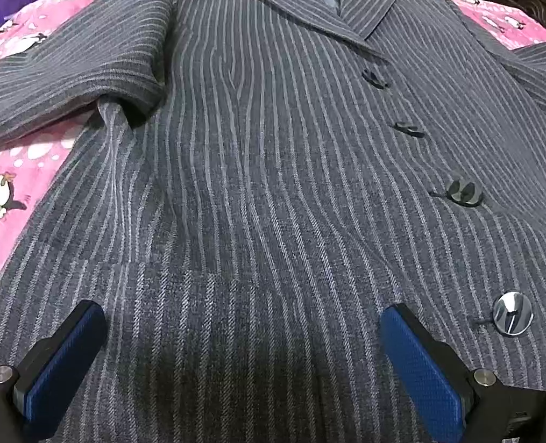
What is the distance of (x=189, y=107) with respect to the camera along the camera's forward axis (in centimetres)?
19.5

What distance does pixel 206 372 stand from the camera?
0.098m

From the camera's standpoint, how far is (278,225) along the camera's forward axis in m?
0.137

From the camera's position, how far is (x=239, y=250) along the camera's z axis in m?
0.134

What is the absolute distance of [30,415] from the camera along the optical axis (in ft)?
0.168

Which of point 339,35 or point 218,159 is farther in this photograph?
point 339,35

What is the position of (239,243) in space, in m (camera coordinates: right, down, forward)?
(-0.014, 0.009, 0.136)

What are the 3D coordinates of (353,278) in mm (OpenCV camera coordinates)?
(31, 21, 122)

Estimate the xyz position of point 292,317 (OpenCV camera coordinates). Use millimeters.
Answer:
(7, 34, 114)

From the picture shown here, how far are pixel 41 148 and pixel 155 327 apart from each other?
15.4 cm

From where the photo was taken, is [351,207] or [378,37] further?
[378,37]

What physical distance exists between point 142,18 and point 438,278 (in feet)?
0.769

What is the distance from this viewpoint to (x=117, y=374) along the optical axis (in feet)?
0.307

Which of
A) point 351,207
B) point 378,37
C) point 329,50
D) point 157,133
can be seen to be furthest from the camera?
point 378,37

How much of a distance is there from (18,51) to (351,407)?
404 mm

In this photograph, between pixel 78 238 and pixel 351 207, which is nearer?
pixel 78 238

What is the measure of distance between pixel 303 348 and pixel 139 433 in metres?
0.063

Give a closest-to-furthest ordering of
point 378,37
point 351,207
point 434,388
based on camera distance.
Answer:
point 434,388 < point 351,207 < point 378,37

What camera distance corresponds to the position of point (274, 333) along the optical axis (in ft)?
0.358

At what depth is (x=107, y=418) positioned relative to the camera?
8.6 centimetres

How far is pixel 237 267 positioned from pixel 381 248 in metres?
0.062

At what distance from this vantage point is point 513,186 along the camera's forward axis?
186 mm

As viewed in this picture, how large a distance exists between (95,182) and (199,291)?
84 millimetres
